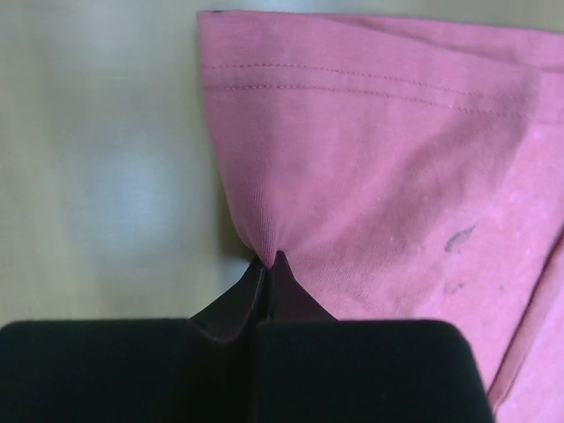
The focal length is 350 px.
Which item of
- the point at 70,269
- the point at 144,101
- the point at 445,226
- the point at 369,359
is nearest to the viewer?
the point at 369,359

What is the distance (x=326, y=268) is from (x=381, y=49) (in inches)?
3.61

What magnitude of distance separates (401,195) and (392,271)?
0.036 meters

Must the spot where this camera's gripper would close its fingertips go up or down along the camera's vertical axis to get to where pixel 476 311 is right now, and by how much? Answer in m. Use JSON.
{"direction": "down", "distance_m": 0.036}

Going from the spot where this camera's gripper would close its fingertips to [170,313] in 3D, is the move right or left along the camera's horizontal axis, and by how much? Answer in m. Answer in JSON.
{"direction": "left", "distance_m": 0.045}

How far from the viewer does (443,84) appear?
0.465ft

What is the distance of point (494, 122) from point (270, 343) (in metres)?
0.162

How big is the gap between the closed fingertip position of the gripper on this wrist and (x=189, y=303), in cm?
4.2

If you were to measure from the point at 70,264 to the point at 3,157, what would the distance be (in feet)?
0.151

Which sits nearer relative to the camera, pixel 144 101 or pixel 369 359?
pixel 369 359

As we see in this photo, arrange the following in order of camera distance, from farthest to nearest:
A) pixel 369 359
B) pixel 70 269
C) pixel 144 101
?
1. pixel 70 269
2. pixel 144 101
3. pixel 369 359

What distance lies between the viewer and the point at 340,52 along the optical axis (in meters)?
0.125

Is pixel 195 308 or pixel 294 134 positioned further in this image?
pixel 195 308

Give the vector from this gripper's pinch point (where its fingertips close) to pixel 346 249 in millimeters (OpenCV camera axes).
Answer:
(34, -3, 6)

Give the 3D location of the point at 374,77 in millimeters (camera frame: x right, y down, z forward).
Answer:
(35, -52, 132)

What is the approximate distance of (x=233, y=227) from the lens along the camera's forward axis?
143 millimetres

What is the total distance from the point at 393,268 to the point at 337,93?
0.082 m

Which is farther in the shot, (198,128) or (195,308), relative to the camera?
(195,308)

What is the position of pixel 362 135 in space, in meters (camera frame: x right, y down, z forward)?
(0.032, -0.031, 0.140)

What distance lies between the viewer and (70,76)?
112 millimetres

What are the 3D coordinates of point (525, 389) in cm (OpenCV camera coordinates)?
(16.3, 11.9, 23.1)

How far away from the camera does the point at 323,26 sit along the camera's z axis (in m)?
0.121

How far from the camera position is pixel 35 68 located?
0.110 metres

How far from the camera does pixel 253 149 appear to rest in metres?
0.129

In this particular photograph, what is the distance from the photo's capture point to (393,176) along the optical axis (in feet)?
0.496

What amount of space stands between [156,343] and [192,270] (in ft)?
0.388

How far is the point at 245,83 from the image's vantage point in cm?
12.1
